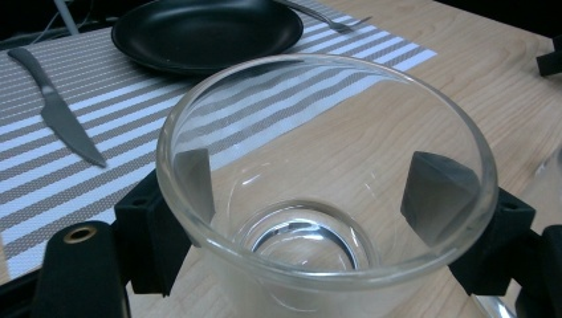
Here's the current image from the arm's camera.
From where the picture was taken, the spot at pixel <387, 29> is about 40.0 cm away.
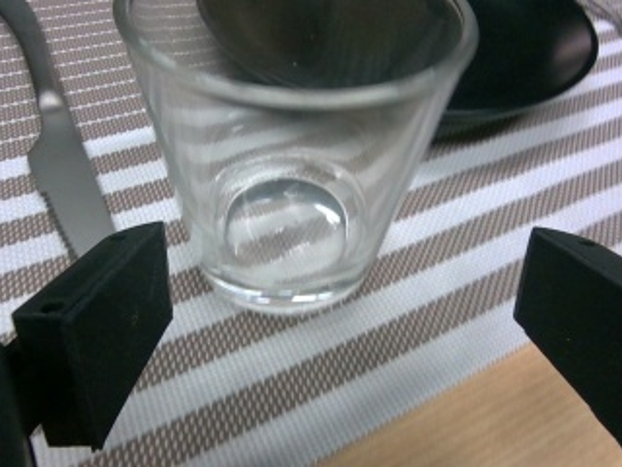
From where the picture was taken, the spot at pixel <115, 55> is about 21.6 cm away.
